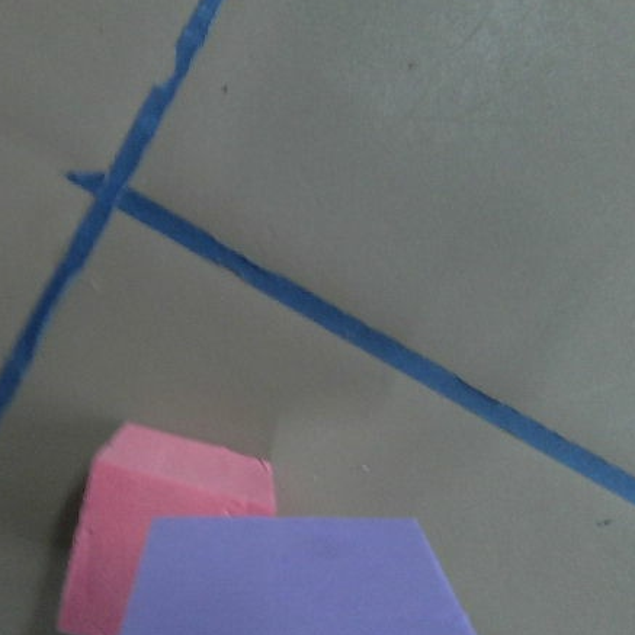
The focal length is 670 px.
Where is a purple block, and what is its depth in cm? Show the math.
Position in the image: (244, 602)
Endpoints: (130, 601), (456, 601)
Span in the image = 456 - 130 = 326 px
True span ≈ 7.6 cm
Distance = focal length * true span / span in the image = 670 * 7.6 / 326 = 15.6 cm
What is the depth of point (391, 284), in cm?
26.9
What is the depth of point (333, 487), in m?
0.28
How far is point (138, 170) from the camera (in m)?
0.27
